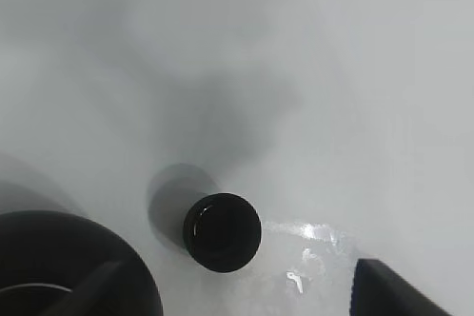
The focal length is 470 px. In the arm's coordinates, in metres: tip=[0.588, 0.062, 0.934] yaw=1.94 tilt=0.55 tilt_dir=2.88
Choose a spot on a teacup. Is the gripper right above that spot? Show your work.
Teacup: at (222, 232)
Where the gripper would land: (127, 239)
Offset right in the picture ≈ 0.057 m
Offset up in the picture ≈ 0.006 m
Picture right, in the arm's axes = (cos(yaw), sin(yaw)) = (cos(1.94), sin(1.94)) = (-0.361, 0.933)
Picture up, in the arm's axes = (-sin(yaw), cos(yaw)) = (-0.933, -0.361)
Move = offset right × picture right + offset up × picture up = 0.057 × (-0.361, 0.933) + 0.006 × (-0.933, -0.361) = (-0.026, 0.051) m
New position = tip + move = (0.588, 0.062) + (-0.026, 0.051) = (0.562, 0.113) m
Length of the move = √((-0.026)² + 0.051²) = 0.057 m
Lined up (within 0.02 m)? 0.057 ≥ 0.02, so no
